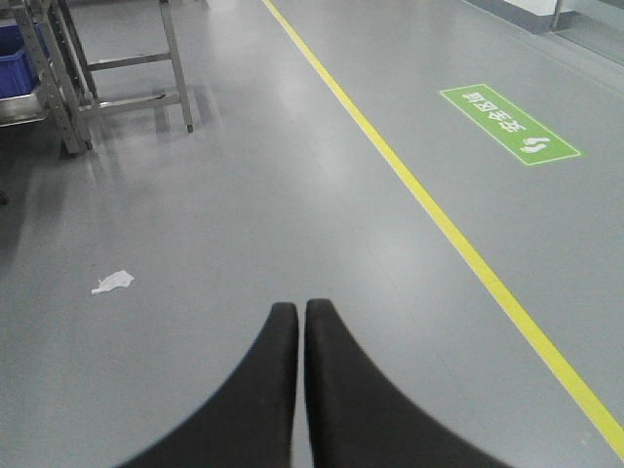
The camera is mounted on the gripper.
the white scrap z-depth (cm): 154
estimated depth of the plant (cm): Not visible
